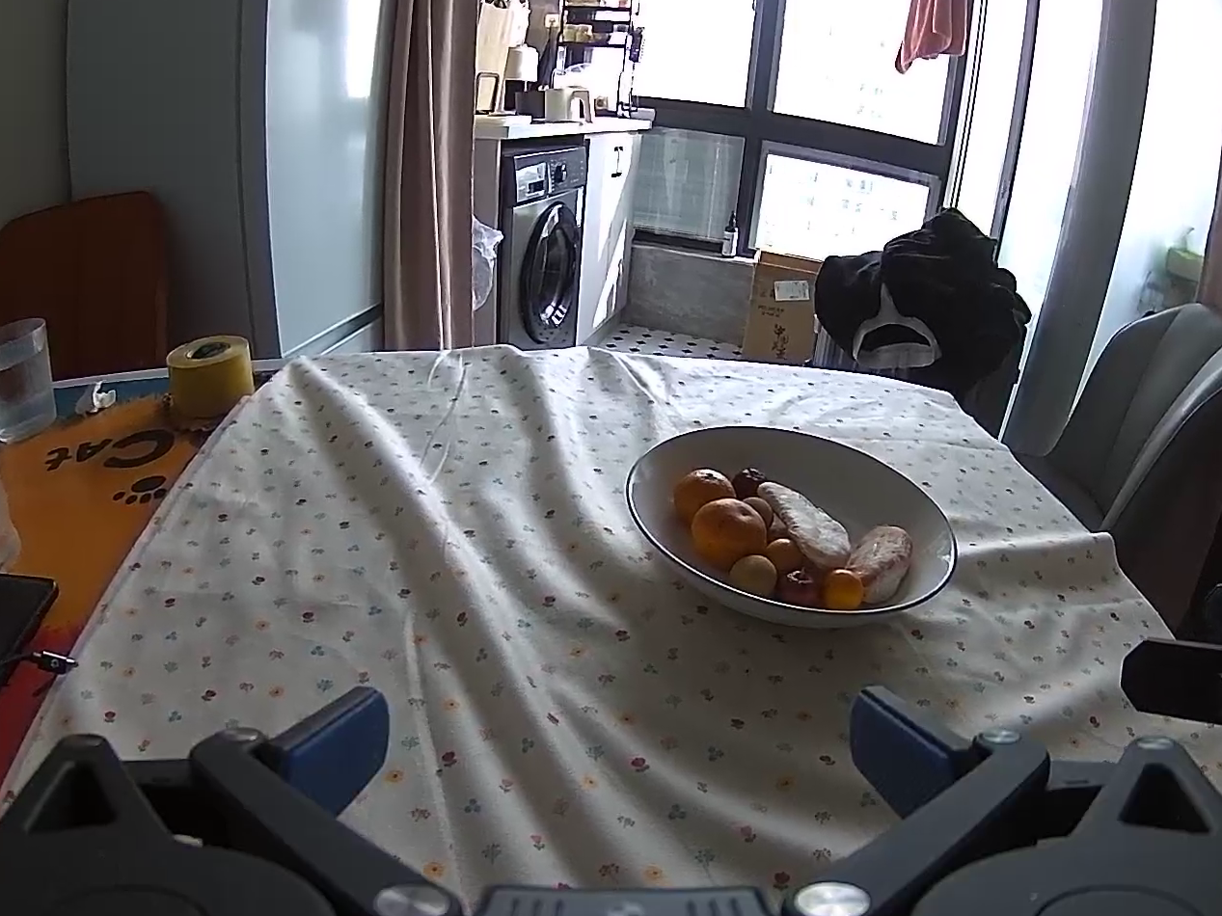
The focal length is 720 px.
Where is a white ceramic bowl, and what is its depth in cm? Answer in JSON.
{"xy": [847, 482], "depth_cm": 49.2}
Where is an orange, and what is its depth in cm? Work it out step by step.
Location: (728, 529)
Opposite edges: (696, 550), (757, 513)
Size in the image = sqrt((757 - 696)**2 + (550 - 513)**2) = 71 px
True size ~ 4.1 cm
Distance from the camera = focal length * true size / size in the image = 720 * 4.1 / 71 = 41.6 cm
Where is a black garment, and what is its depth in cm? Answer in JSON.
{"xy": [943, 278], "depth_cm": 126.9}
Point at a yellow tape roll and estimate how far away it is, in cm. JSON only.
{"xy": [208, 373], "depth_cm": 53.9}
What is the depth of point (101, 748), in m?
0.075
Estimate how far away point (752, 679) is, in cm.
35.9
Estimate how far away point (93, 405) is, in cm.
54.6
